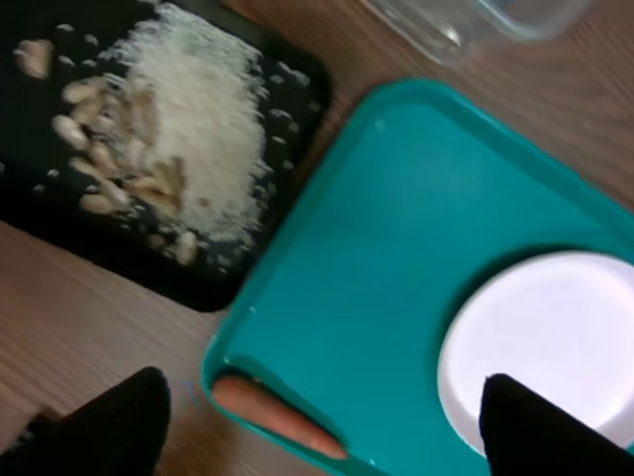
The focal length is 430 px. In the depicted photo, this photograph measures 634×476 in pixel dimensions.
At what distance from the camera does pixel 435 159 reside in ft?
1.004

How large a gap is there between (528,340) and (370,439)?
0.156 metres

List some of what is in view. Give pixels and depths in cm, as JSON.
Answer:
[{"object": "carrot", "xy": [279, 410], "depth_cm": 34.4}]

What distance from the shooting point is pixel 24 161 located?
1.029ft

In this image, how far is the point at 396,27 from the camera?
11.30 inches

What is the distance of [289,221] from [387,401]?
0.569 feet

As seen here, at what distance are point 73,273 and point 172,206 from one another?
100mm

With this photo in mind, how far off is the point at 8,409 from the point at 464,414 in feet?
1.260

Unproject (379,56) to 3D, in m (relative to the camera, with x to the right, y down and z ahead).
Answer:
(0.043, -0.125, 0.293)

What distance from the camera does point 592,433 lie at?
0.066 meters

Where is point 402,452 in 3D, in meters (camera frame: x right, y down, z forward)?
(0.074, 0.186, 0.368)

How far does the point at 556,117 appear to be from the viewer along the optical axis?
0.299 m

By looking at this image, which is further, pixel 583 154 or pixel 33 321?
pixel 33 321

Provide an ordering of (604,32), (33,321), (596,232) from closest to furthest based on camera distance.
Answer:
(604,32), (596,232), (33,321)

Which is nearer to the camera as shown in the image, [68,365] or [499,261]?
[499,261]

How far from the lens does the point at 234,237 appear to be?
32.3 cm

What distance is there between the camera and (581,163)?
0.306 m

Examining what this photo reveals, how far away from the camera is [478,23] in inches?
11.02
